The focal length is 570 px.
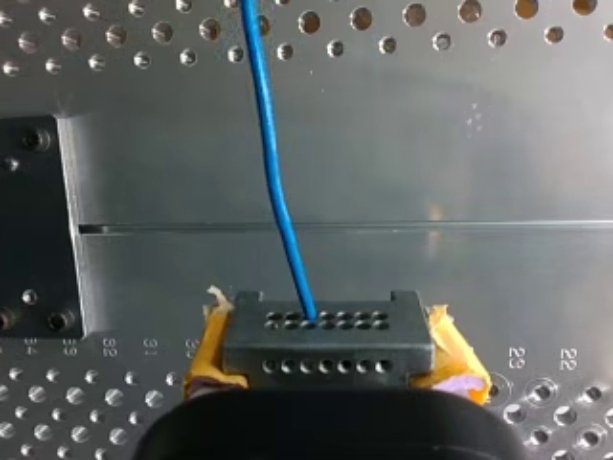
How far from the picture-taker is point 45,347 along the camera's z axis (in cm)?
27.3

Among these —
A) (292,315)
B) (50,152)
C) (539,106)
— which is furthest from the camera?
(50,152)

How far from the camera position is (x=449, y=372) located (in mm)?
117

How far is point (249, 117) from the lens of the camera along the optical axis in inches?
9.34

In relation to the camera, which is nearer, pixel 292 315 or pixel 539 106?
pixel 292 315

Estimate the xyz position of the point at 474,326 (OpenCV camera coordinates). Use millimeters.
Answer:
(69, 40, 236)

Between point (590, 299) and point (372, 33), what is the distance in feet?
0.442

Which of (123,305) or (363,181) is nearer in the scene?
(363,181)

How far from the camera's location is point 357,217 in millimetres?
237

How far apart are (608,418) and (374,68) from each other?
17.1 centimetres

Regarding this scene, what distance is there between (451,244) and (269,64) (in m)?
0.103

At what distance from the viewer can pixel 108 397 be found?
272 millimetres

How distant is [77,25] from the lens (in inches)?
9.56

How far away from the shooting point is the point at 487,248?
230mm

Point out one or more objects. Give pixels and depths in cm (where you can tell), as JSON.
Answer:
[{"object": "black plate", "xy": [22, 225], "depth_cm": 25.9}, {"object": "blue cable", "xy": [278, 181]}]

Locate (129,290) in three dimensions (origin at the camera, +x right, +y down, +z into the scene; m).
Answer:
(-0.080, 0.027, 0.261)

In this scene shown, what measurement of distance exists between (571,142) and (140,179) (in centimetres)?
17.5

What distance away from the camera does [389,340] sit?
118 mm
